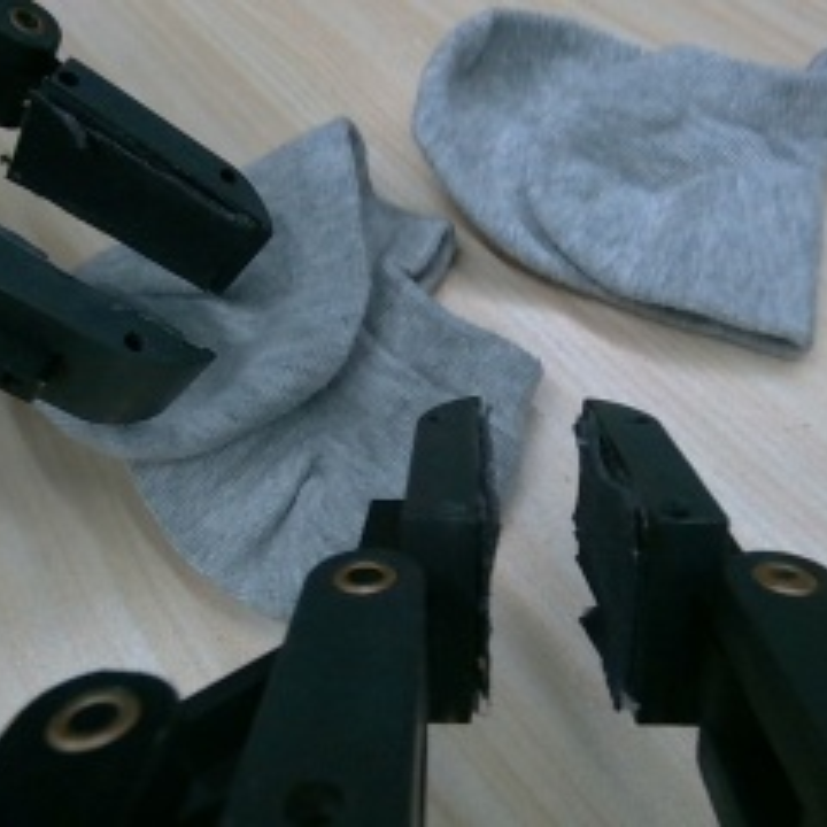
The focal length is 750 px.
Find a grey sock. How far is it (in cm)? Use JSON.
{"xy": [632, 163], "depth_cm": 16.7}
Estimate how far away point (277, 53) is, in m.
0.208
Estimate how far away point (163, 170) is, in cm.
12.6
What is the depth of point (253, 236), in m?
0.133
